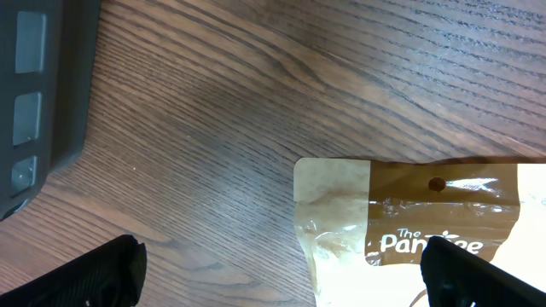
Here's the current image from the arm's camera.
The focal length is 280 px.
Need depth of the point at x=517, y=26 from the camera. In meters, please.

Roughly 0.125 meters.

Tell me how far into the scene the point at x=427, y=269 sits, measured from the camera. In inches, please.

Approximately 3.6 inches.

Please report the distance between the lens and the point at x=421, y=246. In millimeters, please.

About 155 millimeters from the camera.

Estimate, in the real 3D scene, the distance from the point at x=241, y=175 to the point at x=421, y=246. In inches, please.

Straight line: 4.5 inches.

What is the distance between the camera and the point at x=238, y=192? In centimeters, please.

Approximately 18.3 centimeters.

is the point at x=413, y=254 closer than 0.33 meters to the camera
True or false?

True.

